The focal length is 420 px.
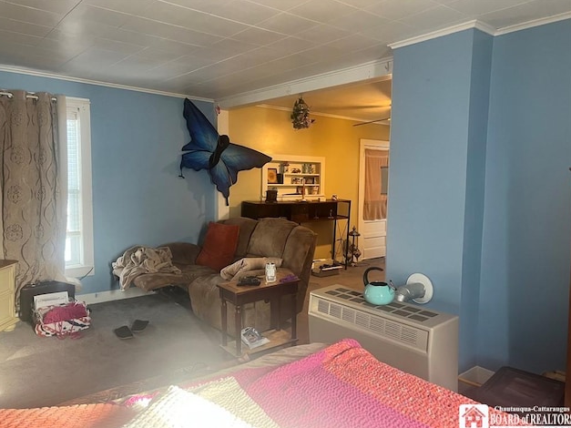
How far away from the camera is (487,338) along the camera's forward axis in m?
2.86

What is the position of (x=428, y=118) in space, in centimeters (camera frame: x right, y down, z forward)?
(95, -64, 284)

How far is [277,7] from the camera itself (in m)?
2.34

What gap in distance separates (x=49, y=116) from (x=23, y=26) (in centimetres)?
137

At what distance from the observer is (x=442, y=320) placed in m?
2.37

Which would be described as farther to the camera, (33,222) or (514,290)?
(33,222)

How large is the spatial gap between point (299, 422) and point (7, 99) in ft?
12.7

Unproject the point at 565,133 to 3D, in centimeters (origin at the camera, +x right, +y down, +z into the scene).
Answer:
(164, -47, 249)

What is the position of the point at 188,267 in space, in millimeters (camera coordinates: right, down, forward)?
(-1042, 570, 4531)

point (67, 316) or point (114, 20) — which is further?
point (67, 316)

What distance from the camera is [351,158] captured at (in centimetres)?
669

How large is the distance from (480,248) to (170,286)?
321 centimetres

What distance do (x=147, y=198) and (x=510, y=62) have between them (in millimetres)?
3713

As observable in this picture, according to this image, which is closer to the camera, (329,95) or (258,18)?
(258,18)

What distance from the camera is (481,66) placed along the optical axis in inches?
106

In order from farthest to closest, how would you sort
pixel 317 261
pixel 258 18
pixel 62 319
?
pixel 317 261 → pixel 62 319 → pixel 258 18

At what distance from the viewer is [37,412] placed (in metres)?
1.32

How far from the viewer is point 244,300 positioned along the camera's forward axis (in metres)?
3.21

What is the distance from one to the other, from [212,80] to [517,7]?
2.70m

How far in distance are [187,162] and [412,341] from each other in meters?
3.46

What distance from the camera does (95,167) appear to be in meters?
4.39

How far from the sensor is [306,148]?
6.12 metres

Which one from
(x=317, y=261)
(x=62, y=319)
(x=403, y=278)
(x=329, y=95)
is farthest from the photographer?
(x=317, y=261)
